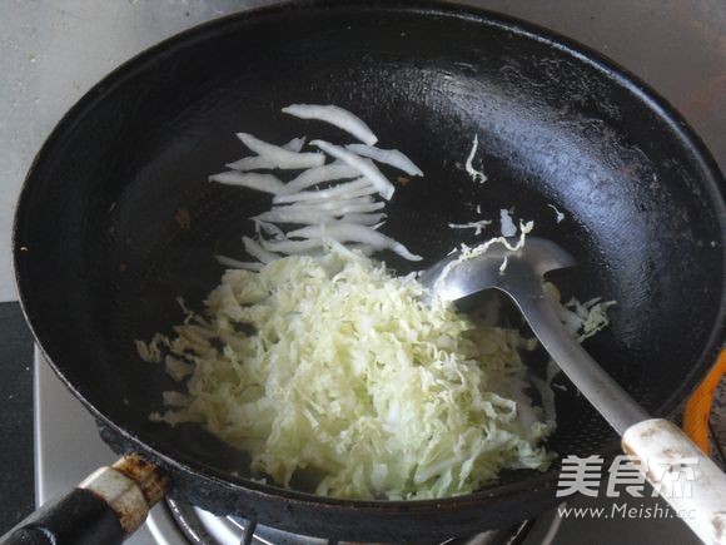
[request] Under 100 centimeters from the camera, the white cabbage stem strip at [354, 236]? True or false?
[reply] true
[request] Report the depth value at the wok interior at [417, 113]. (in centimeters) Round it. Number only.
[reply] 60
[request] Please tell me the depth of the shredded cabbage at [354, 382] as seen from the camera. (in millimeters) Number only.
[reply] 524
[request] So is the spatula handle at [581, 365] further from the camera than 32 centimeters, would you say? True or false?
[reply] true
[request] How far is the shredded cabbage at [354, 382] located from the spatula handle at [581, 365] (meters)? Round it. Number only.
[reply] 0.10
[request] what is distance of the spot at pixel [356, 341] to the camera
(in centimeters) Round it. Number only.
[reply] 53
